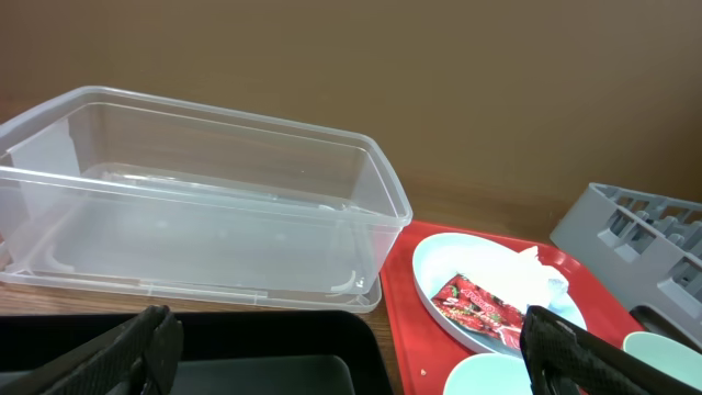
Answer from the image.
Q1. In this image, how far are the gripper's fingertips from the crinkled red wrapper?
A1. 28.3 cm

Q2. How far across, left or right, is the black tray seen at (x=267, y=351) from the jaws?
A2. 6.3 cm left

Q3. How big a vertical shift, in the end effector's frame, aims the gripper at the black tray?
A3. 14.8 cm down

